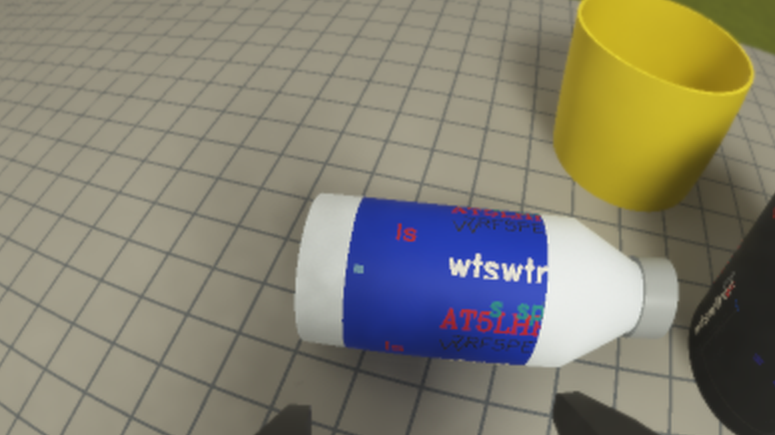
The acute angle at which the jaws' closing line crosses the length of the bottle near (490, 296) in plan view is 10 degrees.
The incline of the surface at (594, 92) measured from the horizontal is 89 degrees.
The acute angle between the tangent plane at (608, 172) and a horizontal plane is 86 degrees.
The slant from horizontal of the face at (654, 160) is 88 degrees.
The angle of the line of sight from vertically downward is 40 degrees.
